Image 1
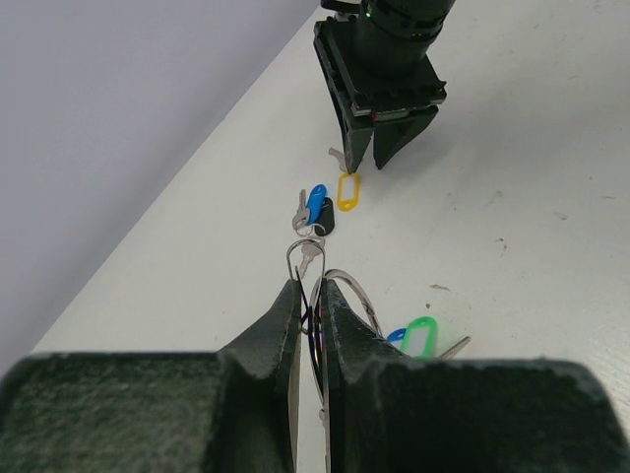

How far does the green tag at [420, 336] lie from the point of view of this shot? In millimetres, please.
277 mm
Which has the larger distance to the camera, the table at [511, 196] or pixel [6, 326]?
pixel [6, 326]
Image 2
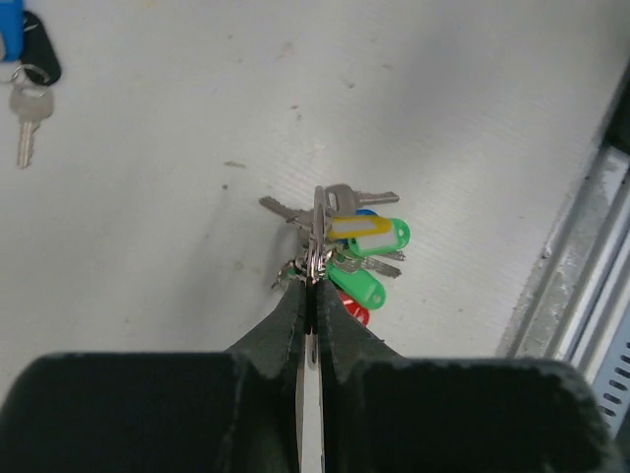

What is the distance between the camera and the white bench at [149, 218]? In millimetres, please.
256 mm
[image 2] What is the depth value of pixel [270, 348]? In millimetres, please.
82 mm
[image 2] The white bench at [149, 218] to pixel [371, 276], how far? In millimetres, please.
153 mm
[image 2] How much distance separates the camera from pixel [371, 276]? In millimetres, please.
259 mm
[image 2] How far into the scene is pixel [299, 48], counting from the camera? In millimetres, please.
263 mm
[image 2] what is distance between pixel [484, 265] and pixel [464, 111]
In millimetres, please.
114 mm
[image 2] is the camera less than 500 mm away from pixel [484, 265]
yes
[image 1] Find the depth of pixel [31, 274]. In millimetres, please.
553 mm
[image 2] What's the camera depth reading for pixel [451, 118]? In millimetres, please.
278 mm
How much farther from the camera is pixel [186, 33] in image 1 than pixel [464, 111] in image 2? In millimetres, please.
290 mm
